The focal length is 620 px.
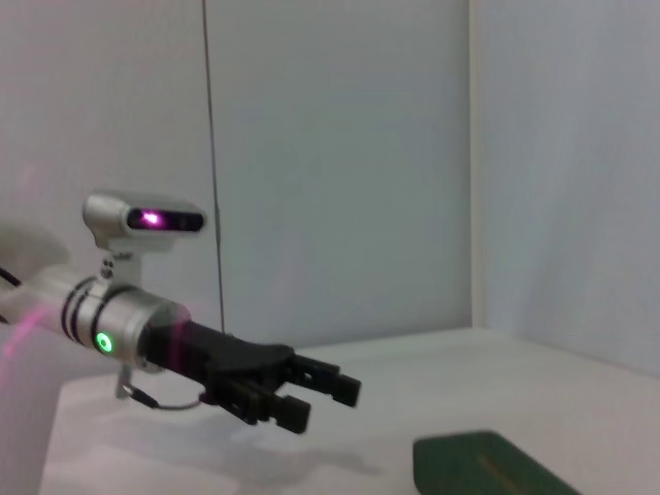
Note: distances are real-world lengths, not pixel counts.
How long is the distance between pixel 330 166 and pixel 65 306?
43.4 centimetres

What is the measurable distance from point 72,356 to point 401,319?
0.442m

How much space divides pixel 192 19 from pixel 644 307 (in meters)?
0.603

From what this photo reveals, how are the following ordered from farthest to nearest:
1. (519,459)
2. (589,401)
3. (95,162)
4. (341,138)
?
1. (341,138)
2. (95,162)
3. (589,401)
4. (519,459)

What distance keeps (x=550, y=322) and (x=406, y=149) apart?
0.984 feet

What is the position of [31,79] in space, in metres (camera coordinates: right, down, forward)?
(-0.333, -0.185, 0.687)

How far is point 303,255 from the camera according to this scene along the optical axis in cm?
83.6

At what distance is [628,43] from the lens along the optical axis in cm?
65.3

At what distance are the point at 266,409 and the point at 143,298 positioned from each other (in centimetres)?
14.4

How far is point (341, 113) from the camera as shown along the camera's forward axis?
82.6cm

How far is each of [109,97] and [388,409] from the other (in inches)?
18.29

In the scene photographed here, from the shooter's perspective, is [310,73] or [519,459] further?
[310,73]

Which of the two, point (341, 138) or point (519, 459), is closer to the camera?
point (519, 459)

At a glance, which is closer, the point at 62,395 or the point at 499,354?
the point at 62,395

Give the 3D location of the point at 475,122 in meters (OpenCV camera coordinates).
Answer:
(0.199, -0.183, 0.898)

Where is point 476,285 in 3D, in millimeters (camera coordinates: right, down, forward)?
(211, 54, 942)

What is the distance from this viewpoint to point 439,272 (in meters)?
0.926

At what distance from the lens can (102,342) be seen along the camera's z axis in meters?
0.463

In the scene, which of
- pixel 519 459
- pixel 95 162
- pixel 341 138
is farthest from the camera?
pixel 341 138

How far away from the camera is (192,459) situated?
498mm

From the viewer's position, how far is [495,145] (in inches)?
34.09

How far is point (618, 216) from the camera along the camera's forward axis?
2.263 ft

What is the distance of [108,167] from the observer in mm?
728
